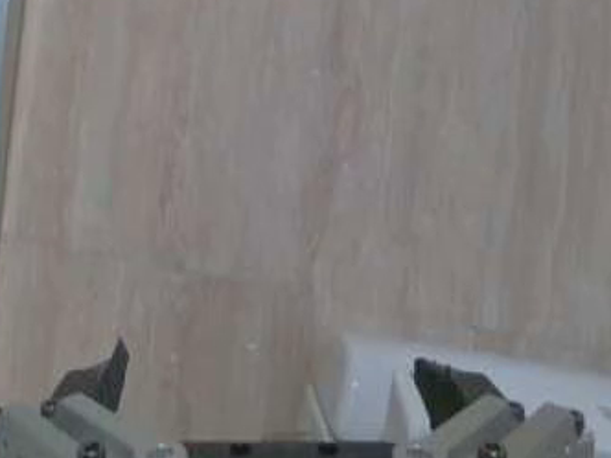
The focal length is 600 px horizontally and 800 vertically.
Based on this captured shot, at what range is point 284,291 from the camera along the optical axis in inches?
27.44

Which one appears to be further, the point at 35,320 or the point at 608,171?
the point at 608,171

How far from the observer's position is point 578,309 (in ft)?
2.522

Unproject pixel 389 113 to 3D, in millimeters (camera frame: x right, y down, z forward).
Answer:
(95, -103, 713)

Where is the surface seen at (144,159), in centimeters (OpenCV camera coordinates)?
(-18.7, -6.0, 66.6)

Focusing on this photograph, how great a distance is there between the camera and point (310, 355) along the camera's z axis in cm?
70.3

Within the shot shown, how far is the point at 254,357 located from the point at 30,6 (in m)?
0.395

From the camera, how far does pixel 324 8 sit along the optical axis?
0.694 m

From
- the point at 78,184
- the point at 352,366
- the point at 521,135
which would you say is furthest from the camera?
the point at 521,135

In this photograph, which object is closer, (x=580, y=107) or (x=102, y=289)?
(x=102, y=289)

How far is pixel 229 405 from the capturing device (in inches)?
26.90

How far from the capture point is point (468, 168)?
28.90 inches

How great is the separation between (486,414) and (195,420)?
569 mm

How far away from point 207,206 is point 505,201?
14.17 inches

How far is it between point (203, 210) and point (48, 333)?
20.2 cm

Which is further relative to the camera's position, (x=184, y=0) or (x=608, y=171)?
(x=608, y=171)

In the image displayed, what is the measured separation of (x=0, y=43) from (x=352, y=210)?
41.4 centimetres

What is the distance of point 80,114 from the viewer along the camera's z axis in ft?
2.142

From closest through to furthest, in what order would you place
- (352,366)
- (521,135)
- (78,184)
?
(352,366)
(78,184)
(521,135)

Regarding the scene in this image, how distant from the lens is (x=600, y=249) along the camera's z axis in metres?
0.771

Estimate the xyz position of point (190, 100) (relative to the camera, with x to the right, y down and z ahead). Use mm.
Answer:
(-135, -111, 673)

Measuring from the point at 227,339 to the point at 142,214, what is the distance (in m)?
0.145

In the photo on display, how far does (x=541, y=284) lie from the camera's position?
758 mm
